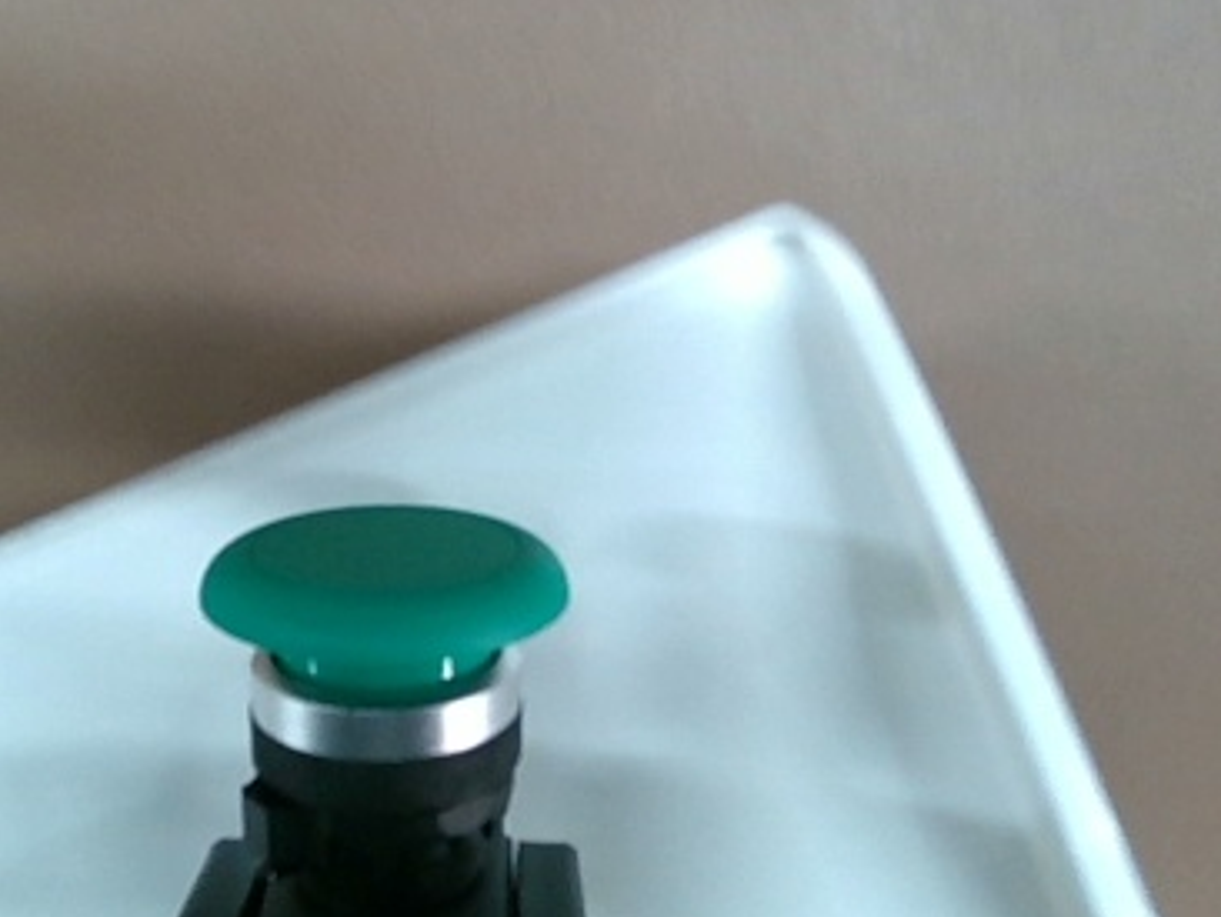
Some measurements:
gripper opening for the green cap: 39 millimetres
